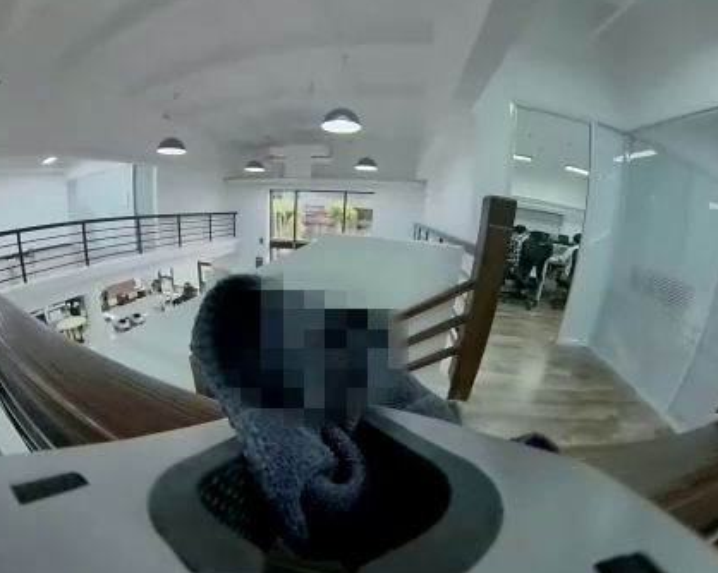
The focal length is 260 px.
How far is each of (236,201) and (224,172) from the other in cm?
108.4

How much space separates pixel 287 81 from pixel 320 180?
3507mm

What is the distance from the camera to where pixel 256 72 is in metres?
2.921

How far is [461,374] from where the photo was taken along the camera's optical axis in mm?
1517

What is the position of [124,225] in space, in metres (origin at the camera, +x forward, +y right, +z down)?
(4.179, -4.923, -1.300)

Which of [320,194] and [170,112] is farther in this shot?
[320,194]

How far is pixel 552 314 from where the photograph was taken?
137.18 inches

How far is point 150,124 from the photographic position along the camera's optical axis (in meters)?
3.573

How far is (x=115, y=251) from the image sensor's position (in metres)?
4.077

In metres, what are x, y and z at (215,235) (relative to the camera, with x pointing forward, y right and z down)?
(6.889, -4.197, -1.501)

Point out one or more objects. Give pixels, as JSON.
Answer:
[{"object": "handrail", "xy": [47, 385]}, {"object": "cloth", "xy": [289, 436]}]

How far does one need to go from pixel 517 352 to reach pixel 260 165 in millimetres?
6265

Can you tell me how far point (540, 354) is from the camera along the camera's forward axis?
2259 millimetres

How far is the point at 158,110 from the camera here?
3435 millimetres

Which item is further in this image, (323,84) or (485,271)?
(323,84)

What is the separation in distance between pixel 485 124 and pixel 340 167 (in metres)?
4.749

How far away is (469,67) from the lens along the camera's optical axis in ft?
4.237

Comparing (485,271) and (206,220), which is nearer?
(485,271)
